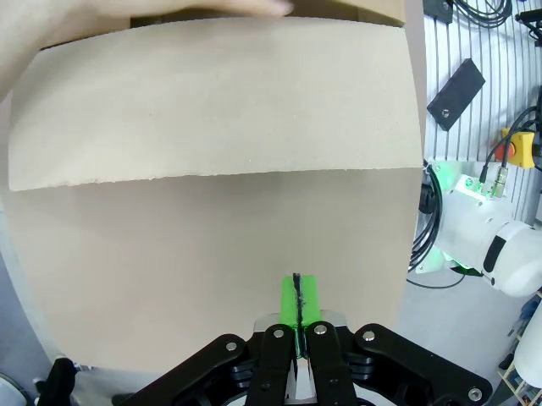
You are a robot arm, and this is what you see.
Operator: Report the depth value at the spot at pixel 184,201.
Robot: 14.1 inches from the camera.
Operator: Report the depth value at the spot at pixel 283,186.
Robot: 14.3 inches from the camera.
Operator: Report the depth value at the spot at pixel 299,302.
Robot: 5.0 inches from the camera.
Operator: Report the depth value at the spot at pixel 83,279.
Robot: 15.0 inches from the camera.
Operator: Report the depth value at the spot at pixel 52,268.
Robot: 14.6 inches from the camera.
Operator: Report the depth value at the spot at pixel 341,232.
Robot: 15.4 inches from the camera.
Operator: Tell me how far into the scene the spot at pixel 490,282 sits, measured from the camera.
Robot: Somewhere near 15.4 inches.
